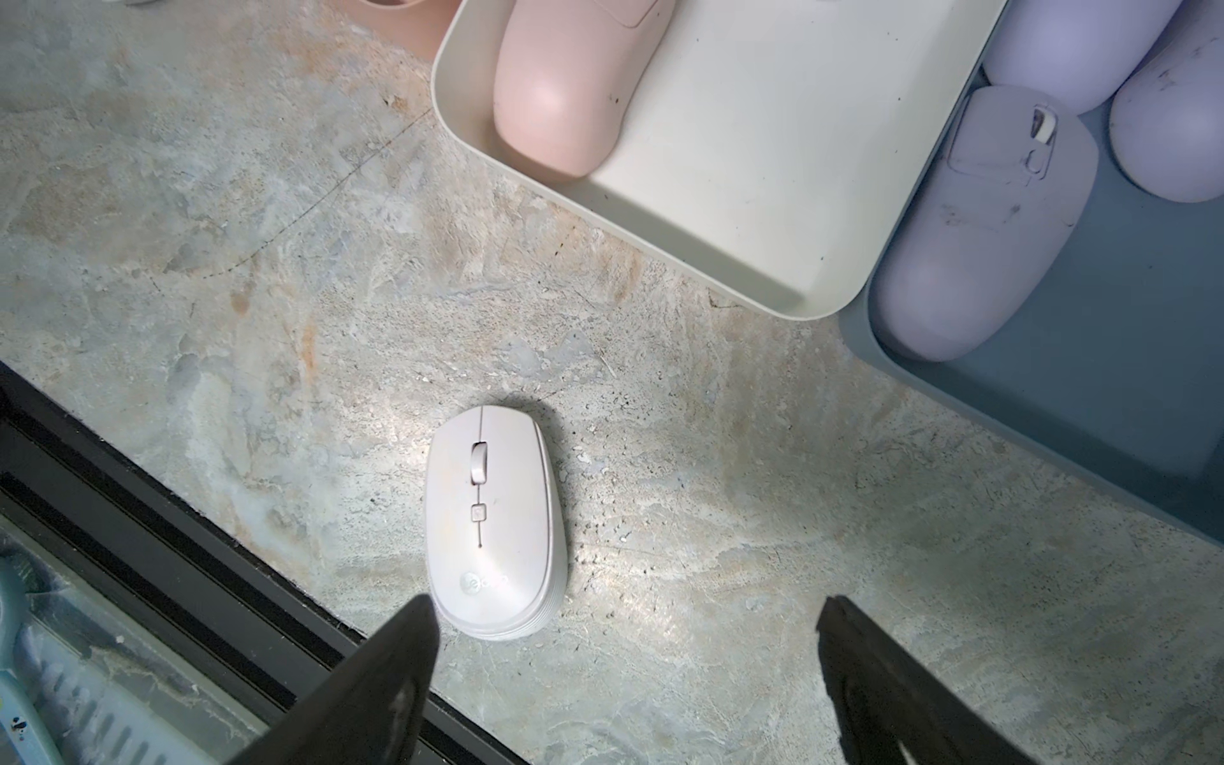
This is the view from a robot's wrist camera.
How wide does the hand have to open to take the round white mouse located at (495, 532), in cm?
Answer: Approximately 5.9 cm.
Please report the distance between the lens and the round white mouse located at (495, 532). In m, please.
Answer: 0.181 m from the camera.
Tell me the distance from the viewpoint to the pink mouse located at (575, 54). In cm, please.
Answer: The camera is 17.9 cm from the pink mouse located at (575, 54).
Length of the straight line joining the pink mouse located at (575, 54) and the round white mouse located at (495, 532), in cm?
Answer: That's roughly 18.9 cm.
